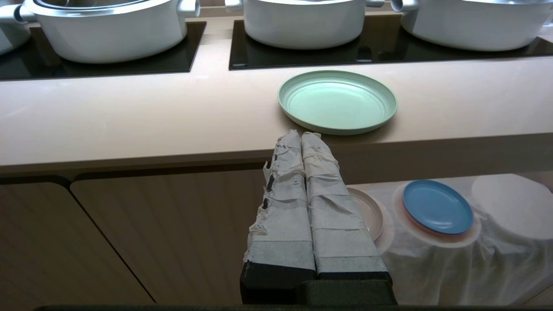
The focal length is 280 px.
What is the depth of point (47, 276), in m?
0.595
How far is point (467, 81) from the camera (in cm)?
57.1
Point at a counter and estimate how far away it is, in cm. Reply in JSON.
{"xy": [129, 125], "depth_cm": 47.3}
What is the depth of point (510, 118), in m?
0.476
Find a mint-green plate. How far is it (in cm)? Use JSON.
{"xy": [338, 101], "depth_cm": 51.5}
